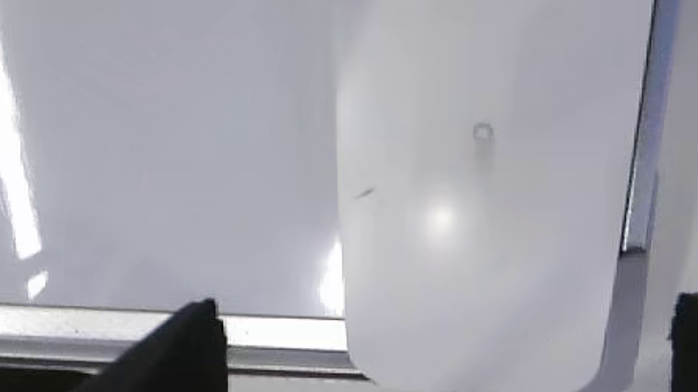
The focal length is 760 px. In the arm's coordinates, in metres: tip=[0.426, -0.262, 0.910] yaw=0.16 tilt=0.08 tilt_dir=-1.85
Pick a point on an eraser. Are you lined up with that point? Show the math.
Eraser: at (495, 122)
Going straight down, the gripper lands at: (448, 191)
Offset right in the picture ≈ 0.010 m
Offset up in the picture ≈ 0.017 m
Picture right, in the arm's axes = (cos(yaw), sin(yaw)) = (cos(0.16), sin(0.16)) = (0.987, 0.159)
Picture up, in the arm's axes = (-sin(yaw), cos(yaw)) = (-0.159, 0.987)
Move = offset right · picture right + offset up · picture up = 0.010 · (0.987, 0.159) + 0.017 · (-0.159, 0.987) = (0.007, 0.018) m
Goal = tip + move = (0.426, -0.262) + (0.007, 0.018) = (0.433, -0.244) m
Distance to move = √(0.007² + 0.018²) = 0.019 m
Lined up (within 0.02 m)? 0.019 < 0.02, so yes
